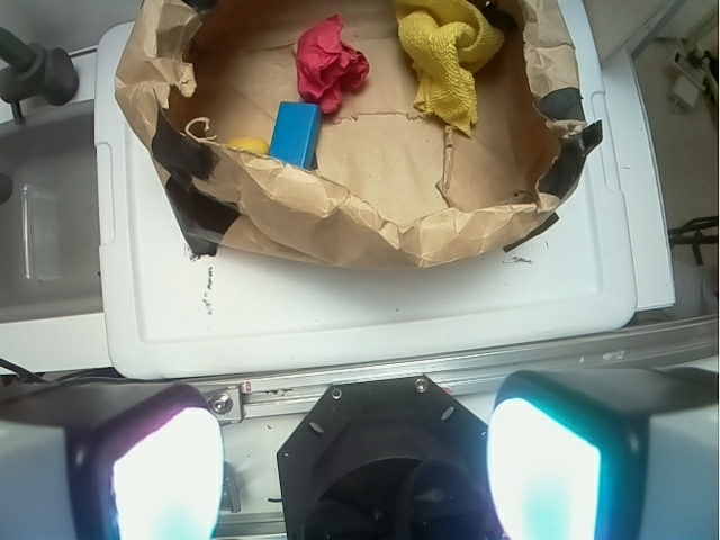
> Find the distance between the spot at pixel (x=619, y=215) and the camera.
The depth is 27.6 centimetres.
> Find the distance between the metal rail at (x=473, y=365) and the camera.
The depth is 27.6 centimetres.
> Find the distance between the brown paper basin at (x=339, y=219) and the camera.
The depth is 17.1 centimetres.
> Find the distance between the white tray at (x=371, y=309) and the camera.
The depth is 28.0 centimetres.
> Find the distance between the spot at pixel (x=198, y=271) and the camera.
The depth is 28.6 centimetres.
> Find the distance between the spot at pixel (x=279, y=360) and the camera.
The depth is 28.0 centimetres.
